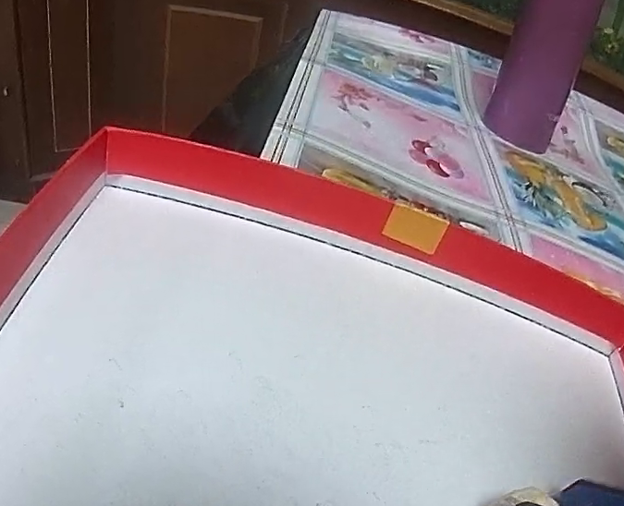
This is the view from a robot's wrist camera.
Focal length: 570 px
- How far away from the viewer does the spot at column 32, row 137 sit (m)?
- 1.391 metres
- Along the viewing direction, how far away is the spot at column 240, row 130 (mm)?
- 349 millimetres
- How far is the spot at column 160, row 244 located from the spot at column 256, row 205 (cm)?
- 4.7 centimetres
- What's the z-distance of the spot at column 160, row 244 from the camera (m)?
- 0.217 metres
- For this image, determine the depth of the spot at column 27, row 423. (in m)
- 0.140 metres
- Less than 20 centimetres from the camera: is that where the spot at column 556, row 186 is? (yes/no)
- no
